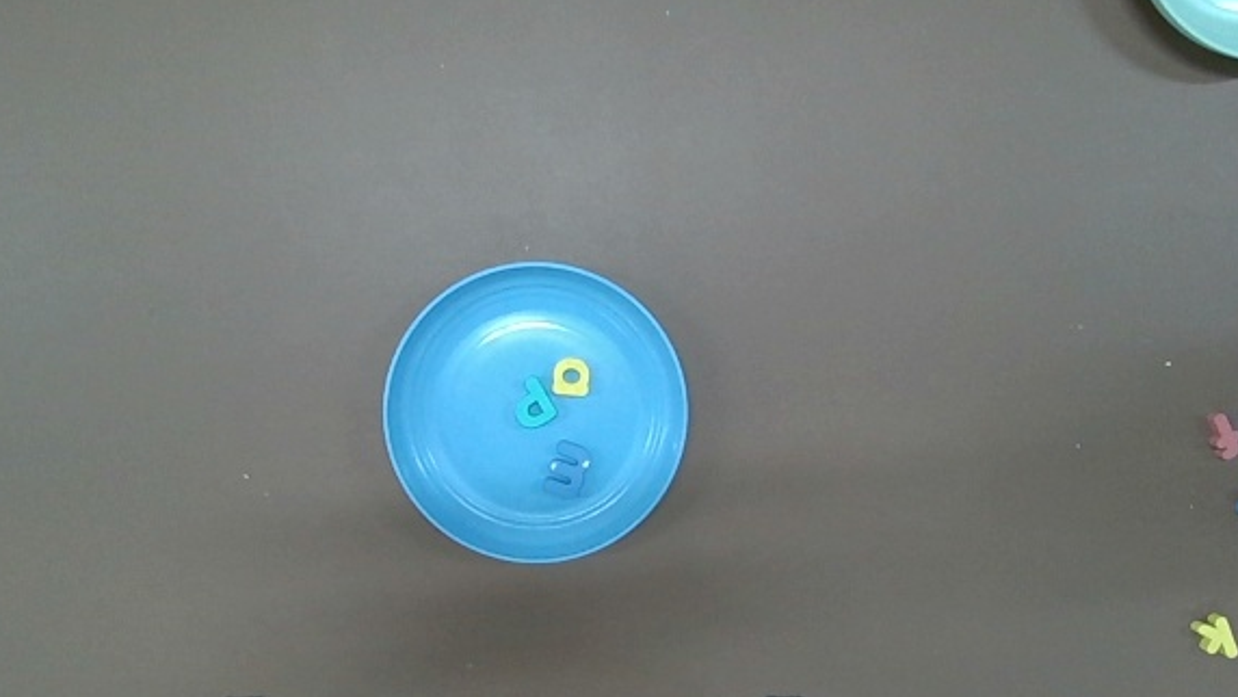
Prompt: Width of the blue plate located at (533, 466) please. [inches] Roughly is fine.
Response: 8 inches.

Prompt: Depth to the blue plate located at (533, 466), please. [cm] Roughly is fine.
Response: 57 centimeters.

